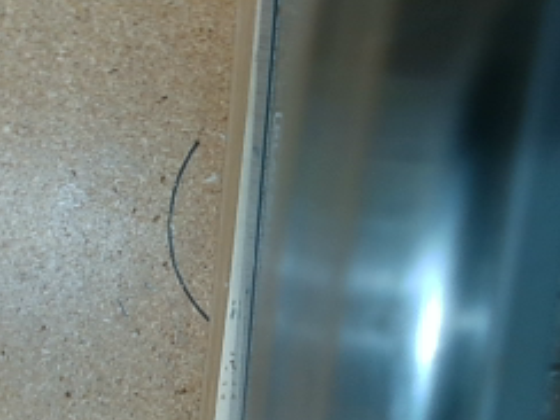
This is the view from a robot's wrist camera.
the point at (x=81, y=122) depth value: 0.278 m
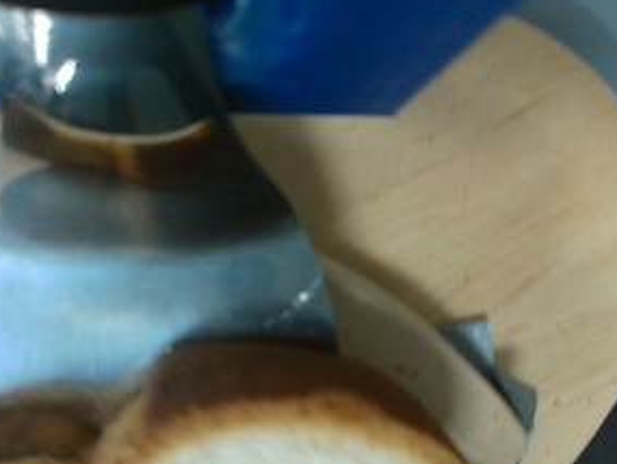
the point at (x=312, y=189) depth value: 0.107 m
